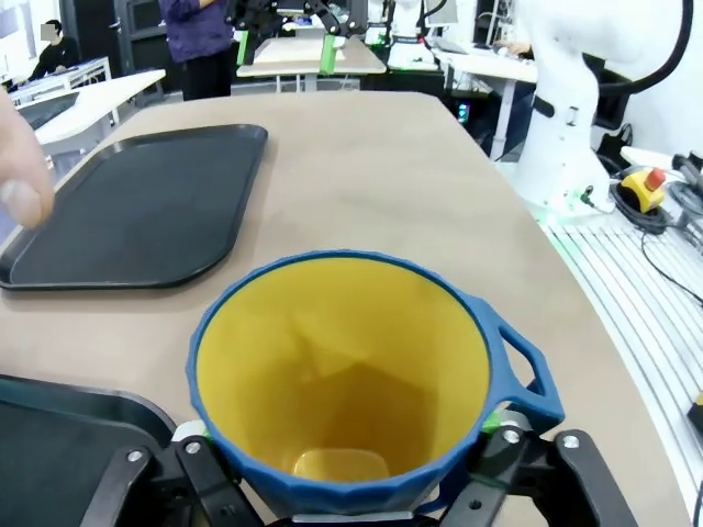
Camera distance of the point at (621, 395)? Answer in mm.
210 mm
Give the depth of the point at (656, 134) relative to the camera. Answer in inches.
92.4 in
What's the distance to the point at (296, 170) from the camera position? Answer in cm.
44.0 cm
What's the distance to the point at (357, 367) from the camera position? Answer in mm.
152 mm
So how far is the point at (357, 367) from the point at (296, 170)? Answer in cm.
33.2 cm
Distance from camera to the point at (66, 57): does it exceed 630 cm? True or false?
false
